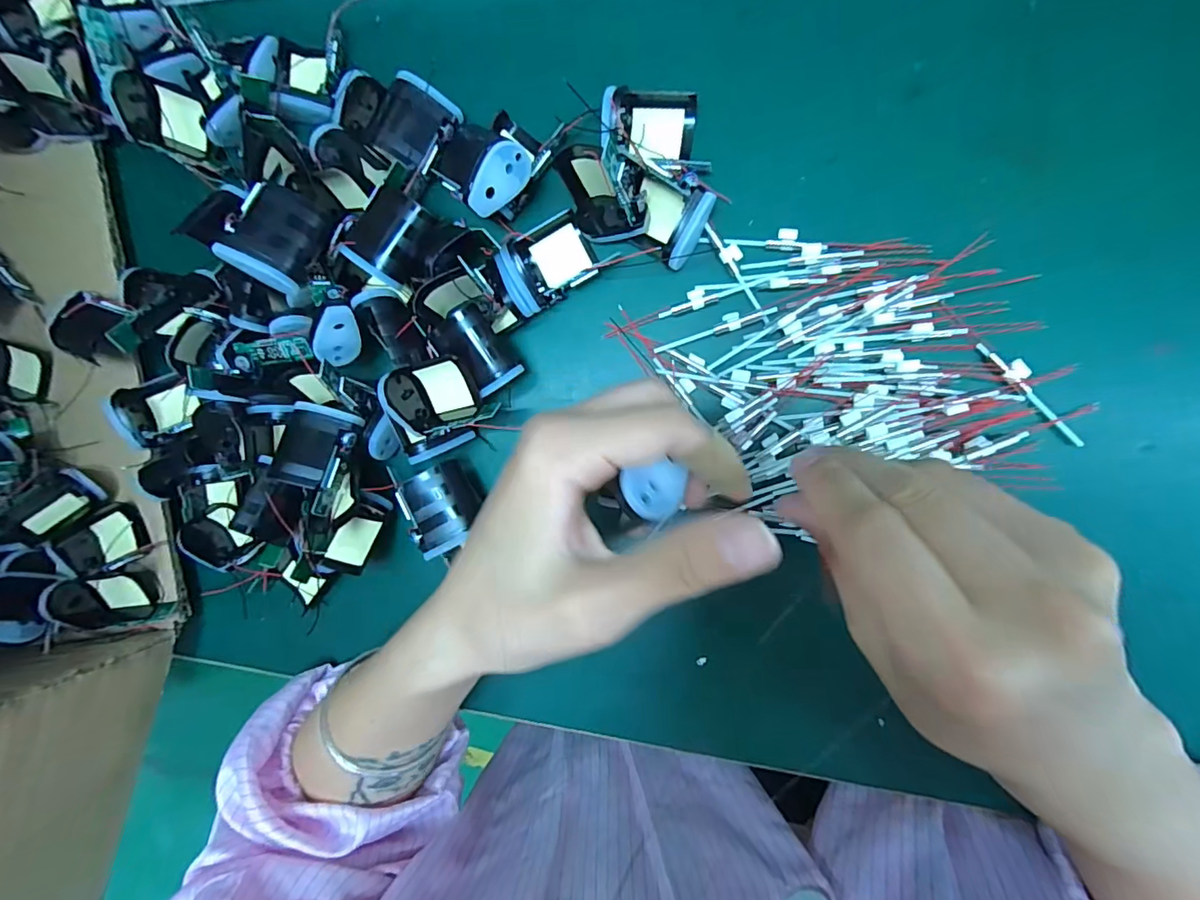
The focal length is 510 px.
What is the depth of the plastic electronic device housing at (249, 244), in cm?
24.5
